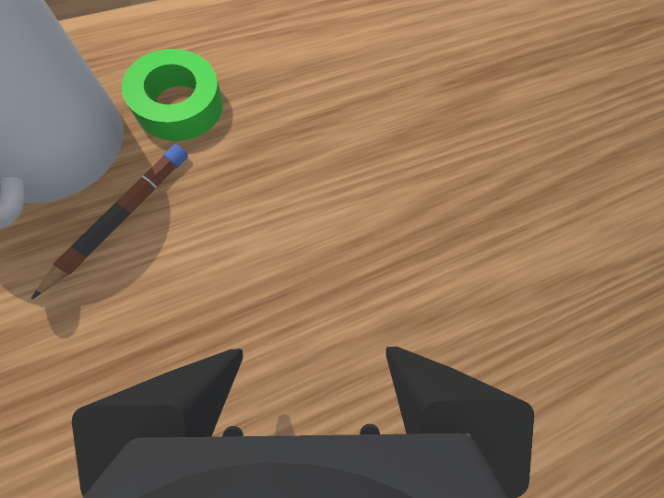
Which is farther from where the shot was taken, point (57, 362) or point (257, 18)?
point (257, 18)

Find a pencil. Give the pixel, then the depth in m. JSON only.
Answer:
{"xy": [112, 219], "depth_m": 0.209}

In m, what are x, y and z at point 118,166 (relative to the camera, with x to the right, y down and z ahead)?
(-0.134, -0.052, 0.231)

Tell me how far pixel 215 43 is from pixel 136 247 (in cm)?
16.3

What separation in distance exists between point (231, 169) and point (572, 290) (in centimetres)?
22.9

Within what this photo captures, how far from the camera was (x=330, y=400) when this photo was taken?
197 millimetres

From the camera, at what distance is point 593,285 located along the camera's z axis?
9.14 inches

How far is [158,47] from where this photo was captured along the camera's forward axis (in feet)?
0.87

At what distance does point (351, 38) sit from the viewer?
283 mm

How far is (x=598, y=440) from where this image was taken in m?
0.20

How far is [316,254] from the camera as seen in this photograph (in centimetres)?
22.3

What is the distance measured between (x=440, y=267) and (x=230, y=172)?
0.480ft

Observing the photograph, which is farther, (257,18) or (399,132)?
(257,18)

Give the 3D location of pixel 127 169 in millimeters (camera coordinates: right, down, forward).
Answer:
(-129, -50, 231)

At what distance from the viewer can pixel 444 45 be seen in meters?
0.29

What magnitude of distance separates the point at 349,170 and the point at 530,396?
0.17 m

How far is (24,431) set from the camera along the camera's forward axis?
0.591ft

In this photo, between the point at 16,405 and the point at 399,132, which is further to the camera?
the point at 399,132
